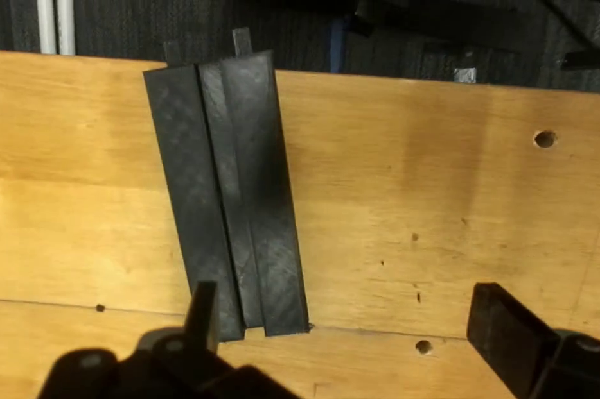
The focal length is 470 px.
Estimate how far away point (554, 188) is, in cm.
25.2
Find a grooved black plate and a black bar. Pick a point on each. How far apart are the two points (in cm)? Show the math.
Grooved black plate: pixel (219, 120), depth ≈ 24.1 cm
Black bar: pixel (173, 87), depth ≈ 23.6 cm
Offset across the image ≈ 2.7 cm
Depth offset = 24.1 - 23.6 = 0.5 cm
Straight-line distance = sqrt(offset across the image^2 + depth offset^2) = sqrt(2.7^2 + 0.5^2) = 2.7 cm
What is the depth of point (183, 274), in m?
0.282
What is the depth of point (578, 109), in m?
0.239
